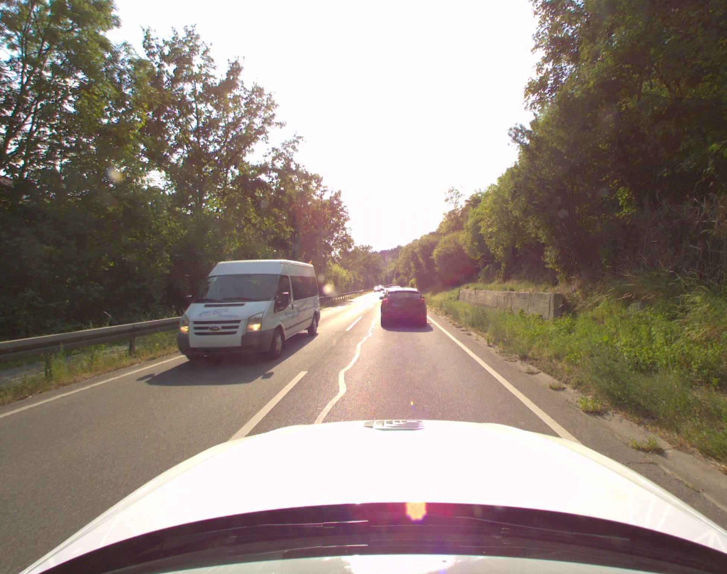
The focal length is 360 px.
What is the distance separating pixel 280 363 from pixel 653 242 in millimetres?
8605

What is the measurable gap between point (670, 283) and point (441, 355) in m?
4.56

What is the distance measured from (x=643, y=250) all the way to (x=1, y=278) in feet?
53.5

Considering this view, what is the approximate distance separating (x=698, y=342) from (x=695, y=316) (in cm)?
75

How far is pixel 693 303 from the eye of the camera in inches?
224

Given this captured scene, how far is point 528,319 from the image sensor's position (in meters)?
11.7

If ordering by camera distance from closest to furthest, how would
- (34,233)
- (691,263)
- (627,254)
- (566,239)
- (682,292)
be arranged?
(682,292) → (691,263) → (627,254) → (34,233) → (566,239)

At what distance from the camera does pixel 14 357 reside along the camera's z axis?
6.01 meters

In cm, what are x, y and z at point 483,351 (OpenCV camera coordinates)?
(272, 143, 793)

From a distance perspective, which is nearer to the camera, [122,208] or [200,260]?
[122,208]

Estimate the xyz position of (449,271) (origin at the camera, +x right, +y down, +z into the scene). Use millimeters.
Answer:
(9575, -1709, 39253)

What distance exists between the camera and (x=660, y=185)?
13.1 m

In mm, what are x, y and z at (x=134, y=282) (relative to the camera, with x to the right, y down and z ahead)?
(-8068, -184, 13548)

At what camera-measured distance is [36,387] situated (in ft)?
19.7

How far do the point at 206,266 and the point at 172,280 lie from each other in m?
1.60

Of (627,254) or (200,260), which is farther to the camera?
(200,260)

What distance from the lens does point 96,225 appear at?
40.9 ft

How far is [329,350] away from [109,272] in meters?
10.7

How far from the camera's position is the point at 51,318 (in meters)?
10.7

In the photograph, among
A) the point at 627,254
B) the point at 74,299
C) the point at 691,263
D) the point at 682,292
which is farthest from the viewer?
the point at 74,299

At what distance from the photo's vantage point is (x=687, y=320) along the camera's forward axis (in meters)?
5.62

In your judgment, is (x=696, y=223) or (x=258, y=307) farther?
(x=258, y=307)

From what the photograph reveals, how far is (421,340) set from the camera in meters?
9.97
